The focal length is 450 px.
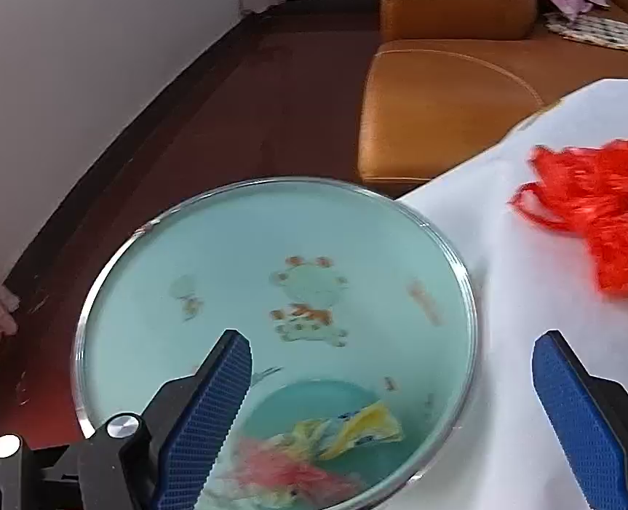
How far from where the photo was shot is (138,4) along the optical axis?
1.393 metres

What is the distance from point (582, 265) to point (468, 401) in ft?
0.308

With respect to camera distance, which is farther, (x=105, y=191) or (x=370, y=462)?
(x=105, y=191)

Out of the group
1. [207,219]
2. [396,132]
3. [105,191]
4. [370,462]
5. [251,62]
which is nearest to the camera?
[207,219]

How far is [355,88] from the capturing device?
1.743 metres

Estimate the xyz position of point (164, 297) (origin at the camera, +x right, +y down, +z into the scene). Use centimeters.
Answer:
(-10.6, 3.0, 30.3)

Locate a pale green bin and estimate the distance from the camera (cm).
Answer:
(272,297), 37.0 cm

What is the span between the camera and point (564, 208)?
0.200 m

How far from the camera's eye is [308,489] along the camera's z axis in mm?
326

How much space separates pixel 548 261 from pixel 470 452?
10.5 cm

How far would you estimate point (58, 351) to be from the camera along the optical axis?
0.962 meters

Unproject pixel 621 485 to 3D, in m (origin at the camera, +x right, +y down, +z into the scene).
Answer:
(0.051, 0.042, 0.057)

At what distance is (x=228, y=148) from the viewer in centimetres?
153.8

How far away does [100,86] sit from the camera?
130.9cm

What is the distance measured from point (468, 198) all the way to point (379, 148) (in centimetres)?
53.8

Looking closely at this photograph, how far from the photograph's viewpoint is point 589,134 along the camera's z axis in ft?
0.928

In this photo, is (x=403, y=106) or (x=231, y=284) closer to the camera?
(x=231, y=284)

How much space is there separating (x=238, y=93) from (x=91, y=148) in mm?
752
